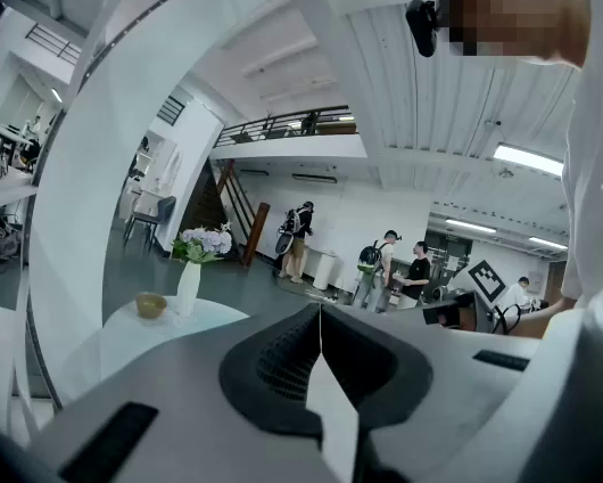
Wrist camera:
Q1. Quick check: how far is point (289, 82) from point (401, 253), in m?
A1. 5.372 m

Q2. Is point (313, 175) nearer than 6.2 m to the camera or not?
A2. yep

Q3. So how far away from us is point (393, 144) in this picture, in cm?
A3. 205.8 cm

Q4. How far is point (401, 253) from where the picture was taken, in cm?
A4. 289.3 cm

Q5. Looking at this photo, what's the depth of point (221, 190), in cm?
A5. 405.7 cm

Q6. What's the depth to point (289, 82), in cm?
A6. 377.1 cm

